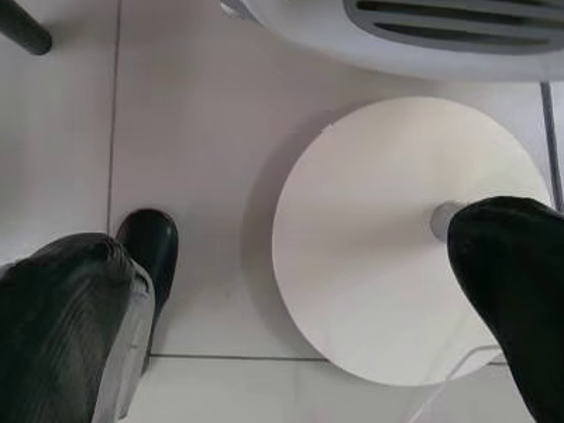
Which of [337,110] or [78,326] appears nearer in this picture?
[78,326]

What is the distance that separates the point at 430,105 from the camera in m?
0.65

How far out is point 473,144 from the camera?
65.4 centimetres

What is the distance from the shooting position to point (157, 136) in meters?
0.63

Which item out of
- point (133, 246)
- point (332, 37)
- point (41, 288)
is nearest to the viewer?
point (41, 288)

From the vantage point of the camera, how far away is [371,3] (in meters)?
0.42

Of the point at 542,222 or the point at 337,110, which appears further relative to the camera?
the point at 337,110

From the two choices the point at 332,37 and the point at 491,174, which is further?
the point at 491,174

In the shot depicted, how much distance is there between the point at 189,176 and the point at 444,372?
37.0 cm

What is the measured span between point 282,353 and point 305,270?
0.10 metres

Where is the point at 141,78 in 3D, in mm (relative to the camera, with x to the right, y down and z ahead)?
(-156, -148, 620)

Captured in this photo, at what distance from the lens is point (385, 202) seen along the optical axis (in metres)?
0.64

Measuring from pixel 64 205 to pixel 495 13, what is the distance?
45.8 centimetres

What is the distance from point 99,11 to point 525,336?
0.62 m

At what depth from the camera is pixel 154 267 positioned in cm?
60.6

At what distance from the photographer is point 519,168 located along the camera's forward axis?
2.187ft

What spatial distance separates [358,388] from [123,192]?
36.0cm

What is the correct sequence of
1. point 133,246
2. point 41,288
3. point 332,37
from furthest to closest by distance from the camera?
point 133,246 → point 332,37 → point 41,288

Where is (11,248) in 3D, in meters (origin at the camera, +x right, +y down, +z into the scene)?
(-0.294, 0.041, 0.604)

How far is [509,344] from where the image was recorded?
92 millimetres

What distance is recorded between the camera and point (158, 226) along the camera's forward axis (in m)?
0.62

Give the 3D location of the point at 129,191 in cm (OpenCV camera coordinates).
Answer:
(-16.9, -2.3, 62.3)

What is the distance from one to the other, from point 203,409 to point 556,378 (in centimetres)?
63.8
